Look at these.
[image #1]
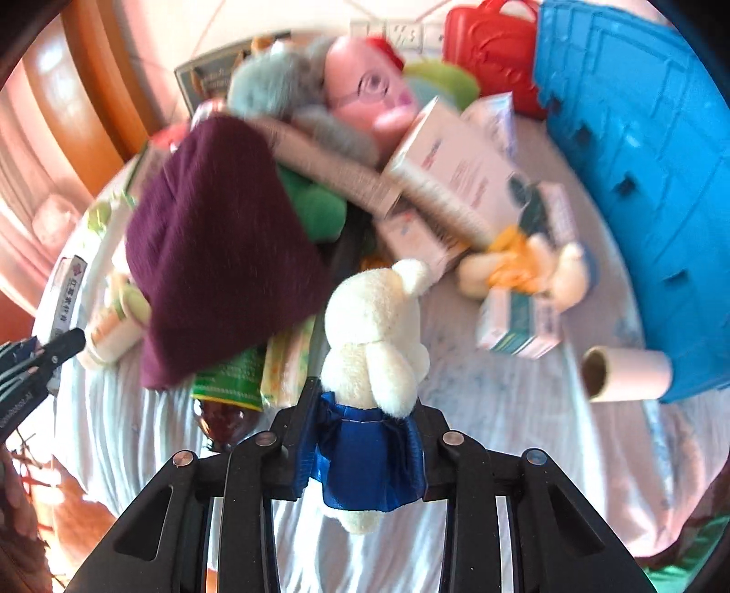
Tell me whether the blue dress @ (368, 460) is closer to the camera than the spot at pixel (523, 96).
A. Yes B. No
A
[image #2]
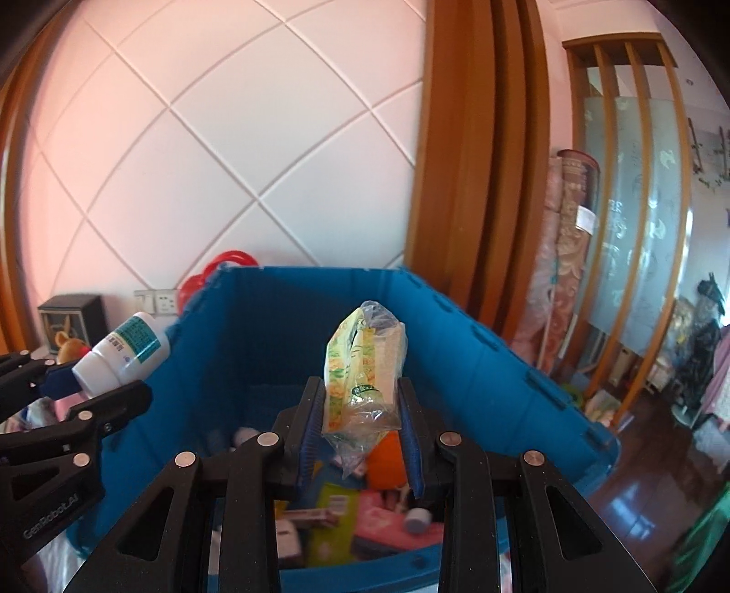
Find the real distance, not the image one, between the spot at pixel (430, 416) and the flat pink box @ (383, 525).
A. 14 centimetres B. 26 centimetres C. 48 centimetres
B
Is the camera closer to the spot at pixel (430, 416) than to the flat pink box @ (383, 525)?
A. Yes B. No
A
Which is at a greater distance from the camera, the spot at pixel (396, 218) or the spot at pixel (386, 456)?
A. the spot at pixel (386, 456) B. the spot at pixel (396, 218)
B
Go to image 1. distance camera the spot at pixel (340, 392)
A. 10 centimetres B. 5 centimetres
A
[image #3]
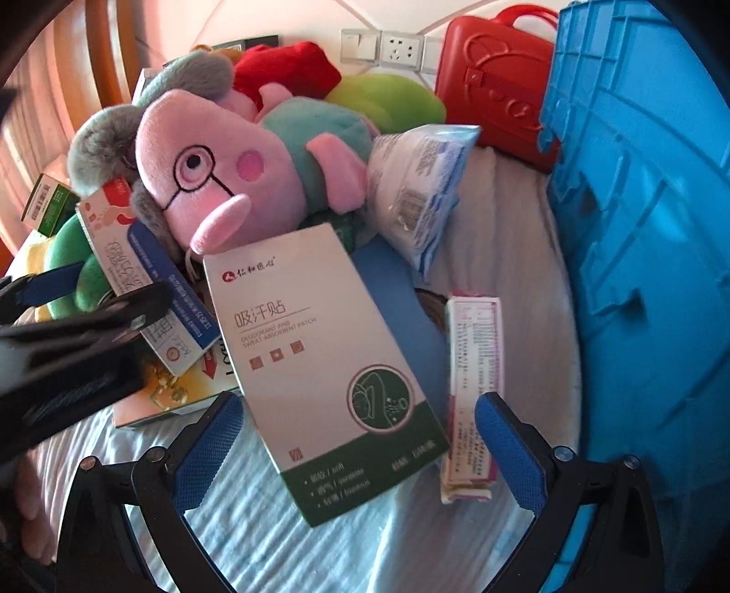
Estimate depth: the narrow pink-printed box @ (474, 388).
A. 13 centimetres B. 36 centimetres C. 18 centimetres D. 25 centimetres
A
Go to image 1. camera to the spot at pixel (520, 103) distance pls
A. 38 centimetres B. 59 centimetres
A
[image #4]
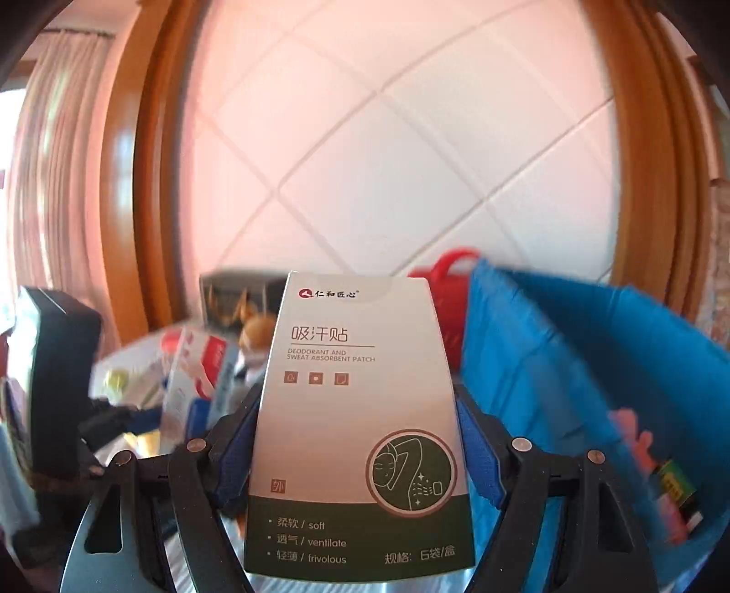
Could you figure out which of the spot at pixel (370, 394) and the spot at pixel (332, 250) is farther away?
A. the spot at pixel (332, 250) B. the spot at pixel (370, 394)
A
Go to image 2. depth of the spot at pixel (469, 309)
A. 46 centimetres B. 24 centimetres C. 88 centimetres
C
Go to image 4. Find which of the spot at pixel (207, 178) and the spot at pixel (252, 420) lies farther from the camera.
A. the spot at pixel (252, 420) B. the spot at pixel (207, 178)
B
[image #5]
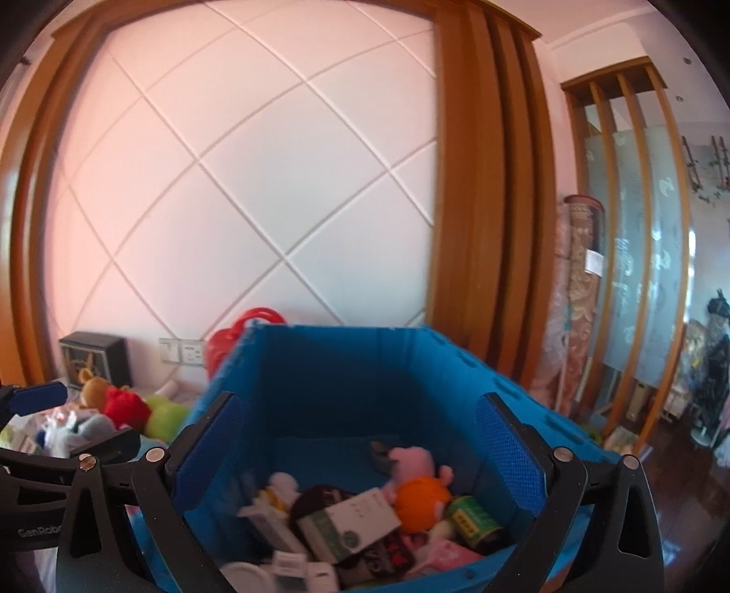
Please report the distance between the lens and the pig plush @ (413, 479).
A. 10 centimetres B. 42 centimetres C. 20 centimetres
B
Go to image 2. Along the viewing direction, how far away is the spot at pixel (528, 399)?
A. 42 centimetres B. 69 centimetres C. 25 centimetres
C
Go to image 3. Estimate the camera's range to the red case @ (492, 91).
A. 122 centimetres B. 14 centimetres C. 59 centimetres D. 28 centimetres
D
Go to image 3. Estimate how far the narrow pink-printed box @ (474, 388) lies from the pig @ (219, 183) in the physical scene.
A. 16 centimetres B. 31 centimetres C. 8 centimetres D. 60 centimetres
A
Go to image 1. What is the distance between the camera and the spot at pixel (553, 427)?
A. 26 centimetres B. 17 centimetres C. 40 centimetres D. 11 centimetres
B
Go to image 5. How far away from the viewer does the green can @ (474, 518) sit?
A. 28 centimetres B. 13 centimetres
A
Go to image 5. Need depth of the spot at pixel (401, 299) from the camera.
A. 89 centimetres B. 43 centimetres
A
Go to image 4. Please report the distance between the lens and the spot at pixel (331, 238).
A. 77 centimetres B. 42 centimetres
A
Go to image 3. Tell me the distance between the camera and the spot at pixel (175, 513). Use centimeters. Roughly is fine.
4 centimetres
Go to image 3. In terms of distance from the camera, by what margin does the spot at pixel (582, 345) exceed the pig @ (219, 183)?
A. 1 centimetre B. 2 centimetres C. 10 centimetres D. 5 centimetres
D
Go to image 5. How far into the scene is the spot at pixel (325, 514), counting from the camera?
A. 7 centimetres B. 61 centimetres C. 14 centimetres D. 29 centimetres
D
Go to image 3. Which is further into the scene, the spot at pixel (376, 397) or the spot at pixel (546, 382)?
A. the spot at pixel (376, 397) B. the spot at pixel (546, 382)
B
